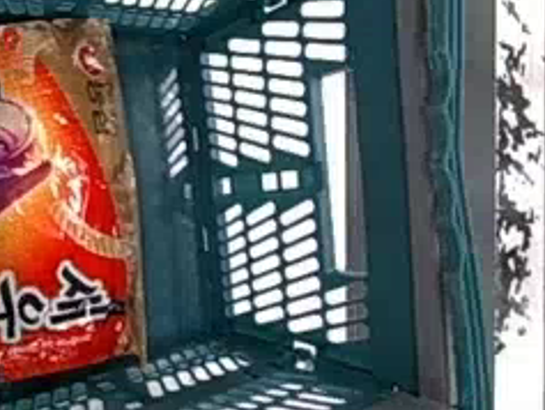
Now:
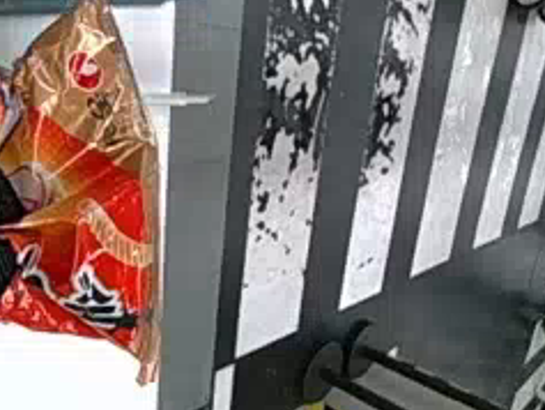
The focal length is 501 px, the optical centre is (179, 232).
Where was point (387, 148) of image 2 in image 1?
[520, 305]
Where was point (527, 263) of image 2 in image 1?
out of view
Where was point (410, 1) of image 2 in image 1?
[518, 151]
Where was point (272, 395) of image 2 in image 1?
out of view
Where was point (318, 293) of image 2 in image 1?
out of view
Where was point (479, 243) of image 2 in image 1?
out of view
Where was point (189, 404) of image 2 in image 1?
out of view
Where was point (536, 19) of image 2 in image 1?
out of view
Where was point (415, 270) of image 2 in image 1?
out of view
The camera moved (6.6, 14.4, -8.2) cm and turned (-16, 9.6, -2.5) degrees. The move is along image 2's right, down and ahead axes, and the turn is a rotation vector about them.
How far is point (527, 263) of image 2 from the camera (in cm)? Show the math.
Match in image 1: out of view, so can't triangulate
Depth by eye ≈ 458.2 cm
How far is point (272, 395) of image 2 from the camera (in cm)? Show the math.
Match in image 1: out of view, so can't triangulate
Depth by eye ≈ 223.9 cm
